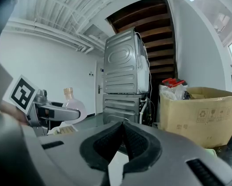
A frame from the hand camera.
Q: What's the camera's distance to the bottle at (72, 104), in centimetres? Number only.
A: 17.1
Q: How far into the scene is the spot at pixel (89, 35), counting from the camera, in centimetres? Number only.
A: 132.5
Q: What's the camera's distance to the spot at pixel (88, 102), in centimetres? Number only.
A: 225.6
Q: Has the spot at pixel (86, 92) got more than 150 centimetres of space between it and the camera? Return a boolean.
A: true
